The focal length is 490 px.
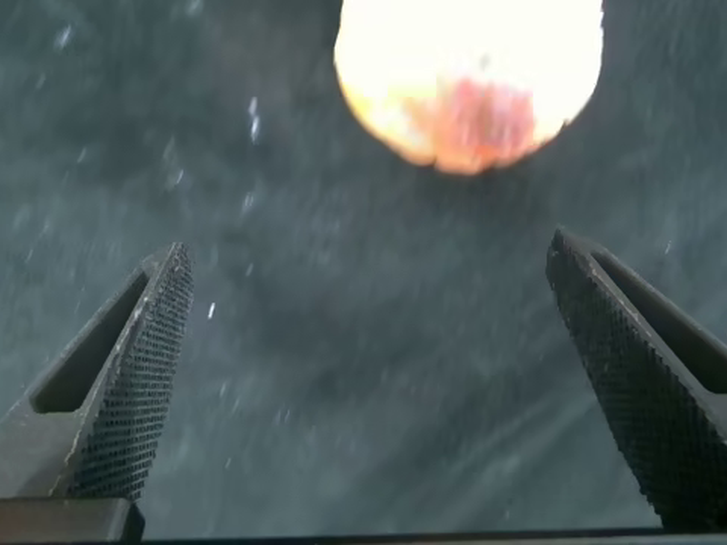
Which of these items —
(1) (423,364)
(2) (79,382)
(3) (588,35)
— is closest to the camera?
(2) (79,382)

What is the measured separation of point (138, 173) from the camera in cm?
14.3

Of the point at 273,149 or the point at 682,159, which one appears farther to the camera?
the point at 682,159

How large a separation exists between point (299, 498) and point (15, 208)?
0.484 feet

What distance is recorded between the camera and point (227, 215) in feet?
0.511

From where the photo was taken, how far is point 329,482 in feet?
0.656

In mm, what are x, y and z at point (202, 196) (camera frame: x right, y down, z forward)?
(-51, -24, 151)

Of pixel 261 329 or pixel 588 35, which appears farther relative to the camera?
pixel 261 329

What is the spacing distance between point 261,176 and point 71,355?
0.299 feet

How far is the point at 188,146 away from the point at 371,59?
0.061m

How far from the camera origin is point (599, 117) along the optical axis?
0.639 ft

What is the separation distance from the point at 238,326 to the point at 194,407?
3.4 centimetres

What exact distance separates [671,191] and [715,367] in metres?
0.163

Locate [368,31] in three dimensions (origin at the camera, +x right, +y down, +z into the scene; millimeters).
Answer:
(1, -62, 125)

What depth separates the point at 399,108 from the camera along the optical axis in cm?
13.4

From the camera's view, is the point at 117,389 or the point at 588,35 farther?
the point at 588,35

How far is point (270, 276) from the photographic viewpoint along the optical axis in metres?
0.166

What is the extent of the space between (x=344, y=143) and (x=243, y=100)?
35 millimetres

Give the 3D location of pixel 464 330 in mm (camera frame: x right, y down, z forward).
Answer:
(40, 24, 201)

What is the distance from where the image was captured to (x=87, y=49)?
0.130 metres

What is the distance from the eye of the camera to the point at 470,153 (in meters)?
0.142

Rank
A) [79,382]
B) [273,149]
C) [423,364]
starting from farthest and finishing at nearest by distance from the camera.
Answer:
[423,364] > [273,149] > [79,382]

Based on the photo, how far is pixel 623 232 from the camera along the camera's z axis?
8.50 inches
